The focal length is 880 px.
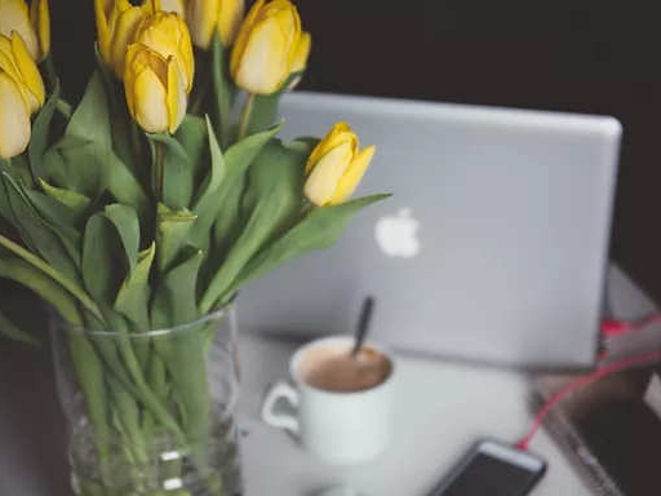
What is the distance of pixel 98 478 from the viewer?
2.47ft

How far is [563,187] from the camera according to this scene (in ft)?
2.80

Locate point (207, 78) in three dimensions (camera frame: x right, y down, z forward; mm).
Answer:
(-97, -133, 692)

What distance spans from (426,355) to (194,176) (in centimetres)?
44

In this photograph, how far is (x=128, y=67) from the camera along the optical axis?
1.82 ft

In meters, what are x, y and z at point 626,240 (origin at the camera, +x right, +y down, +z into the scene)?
(0.43, -0.01, 1.28)

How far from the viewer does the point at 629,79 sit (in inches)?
46.7

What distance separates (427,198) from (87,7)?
526 millimetres

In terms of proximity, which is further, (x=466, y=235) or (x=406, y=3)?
(x=406, y=3)

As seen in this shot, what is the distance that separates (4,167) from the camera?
59cm

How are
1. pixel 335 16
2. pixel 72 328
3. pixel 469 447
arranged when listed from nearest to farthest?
pixel 72 328
pixel 469 447
pixel 335 16

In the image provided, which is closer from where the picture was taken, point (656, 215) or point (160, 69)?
point (160, 69)

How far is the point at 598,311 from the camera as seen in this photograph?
2.99ft

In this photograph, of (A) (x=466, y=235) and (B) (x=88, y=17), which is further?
(B) (x=88, y=17)

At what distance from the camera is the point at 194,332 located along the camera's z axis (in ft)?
2.28

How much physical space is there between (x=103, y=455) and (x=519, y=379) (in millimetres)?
464

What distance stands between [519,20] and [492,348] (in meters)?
0.57

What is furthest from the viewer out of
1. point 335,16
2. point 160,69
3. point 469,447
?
point 335,16

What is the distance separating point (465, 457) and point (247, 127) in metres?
0.39

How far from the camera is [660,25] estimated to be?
3.70ft

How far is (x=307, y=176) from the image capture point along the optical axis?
630 millimetres

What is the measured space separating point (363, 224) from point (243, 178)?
0.83 ft

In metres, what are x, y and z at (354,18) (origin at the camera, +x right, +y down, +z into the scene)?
(0.04, -0.36, 1.39)
